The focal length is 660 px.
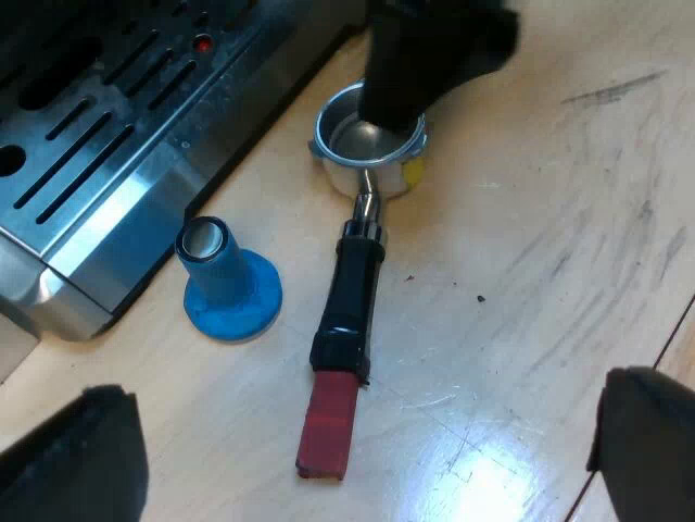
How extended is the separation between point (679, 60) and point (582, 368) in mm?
209

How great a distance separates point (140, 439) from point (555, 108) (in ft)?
1.112

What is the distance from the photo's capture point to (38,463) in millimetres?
88

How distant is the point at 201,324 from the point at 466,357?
5.29 inches

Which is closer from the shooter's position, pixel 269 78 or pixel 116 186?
pixel 116 186

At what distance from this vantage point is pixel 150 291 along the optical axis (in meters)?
0.355

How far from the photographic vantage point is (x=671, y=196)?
364mm

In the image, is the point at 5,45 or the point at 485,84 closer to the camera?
the point at 5,45

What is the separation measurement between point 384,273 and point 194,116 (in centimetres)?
12.7

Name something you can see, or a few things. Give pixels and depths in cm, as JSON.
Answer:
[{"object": "counter", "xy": [521, 251], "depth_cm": 35.5}, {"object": "round metal cup", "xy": [345, 141], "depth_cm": 36.6}, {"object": "espresso machine", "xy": [121, 235], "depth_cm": 31.7}, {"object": "metal holder", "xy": [367, 202], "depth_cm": 35.0}, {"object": "blue tamper", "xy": [226, 285], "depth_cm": 30.6}]

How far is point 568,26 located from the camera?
0.417 meters

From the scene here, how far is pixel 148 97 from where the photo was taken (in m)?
0.339

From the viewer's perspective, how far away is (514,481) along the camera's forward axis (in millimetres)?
306

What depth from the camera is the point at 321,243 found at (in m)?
0.363

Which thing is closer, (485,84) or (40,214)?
(40,214)

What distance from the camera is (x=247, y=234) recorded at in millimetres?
367

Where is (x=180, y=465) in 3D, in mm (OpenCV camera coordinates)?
(-84, 90, 317)

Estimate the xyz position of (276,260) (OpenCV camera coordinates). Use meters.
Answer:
(-0.044, -0.010, 0.360)
